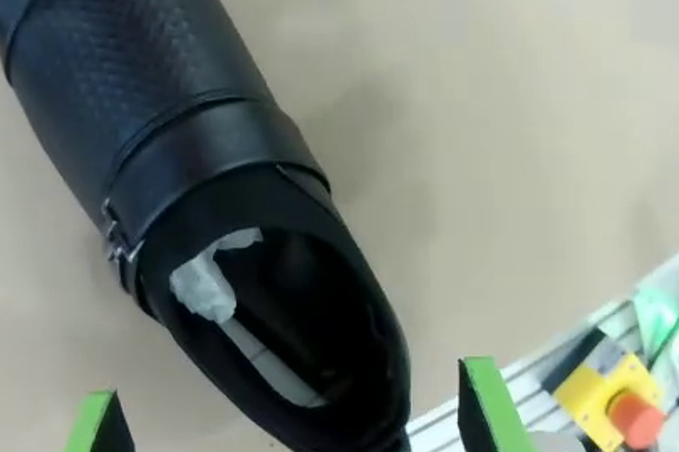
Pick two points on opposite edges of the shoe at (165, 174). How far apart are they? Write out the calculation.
Physical size ~ 7.4 cm
Edge pixels: (91, 217), (279, 110)
Apparent size = sqrt((279 - 91)**2 + (217 - 110)**2) = 216 px
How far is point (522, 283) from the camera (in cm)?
30.2
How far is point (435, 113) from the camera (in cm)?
27.1
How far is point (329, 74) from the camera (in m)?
0.259
